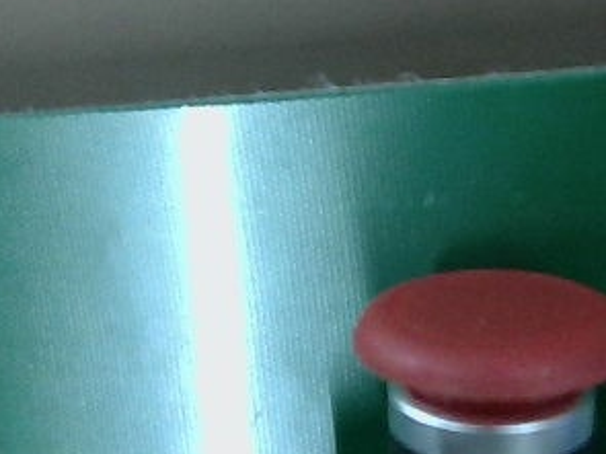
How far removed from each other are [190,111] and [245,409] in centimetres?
5.2

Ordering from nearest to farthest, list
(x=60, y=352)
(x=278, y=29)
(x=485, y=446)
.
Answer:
1. (x=485, y=446)
2. (x=60, y=352)
3. (x=278, y=29)

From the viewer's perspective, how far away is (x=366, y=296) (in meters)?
0.159

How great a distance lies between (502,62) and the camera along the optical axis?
21.3 centimetres

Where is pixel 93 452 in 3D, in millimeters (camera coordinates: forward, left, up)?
(180, 37, -40)

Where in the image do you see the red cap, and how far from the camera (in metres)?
(494, 331), 0.133 metres

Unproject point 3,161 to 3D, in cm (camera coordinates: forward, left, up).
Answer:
(17.7, 5.2, 1.2)

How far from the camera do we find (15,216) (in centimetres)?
17.8

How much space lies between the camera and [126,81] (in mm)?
242

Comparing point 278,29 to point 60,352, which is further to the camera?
point 278,29

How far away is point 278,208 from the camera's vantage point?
0.161 m

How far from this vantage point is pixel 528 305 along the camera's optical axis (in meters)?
0.137

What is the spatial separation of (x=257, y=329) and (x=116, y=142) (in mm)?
40

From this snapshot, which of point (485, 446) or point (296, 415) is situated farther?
point (296, 415)

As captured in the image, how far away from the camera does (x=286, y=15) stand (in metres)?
0.227

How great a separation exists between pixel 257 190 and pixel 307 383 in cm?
3.4

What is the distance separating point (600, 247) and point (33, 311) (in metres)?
0.100

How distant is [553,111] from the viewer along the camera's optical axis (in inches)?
5.66
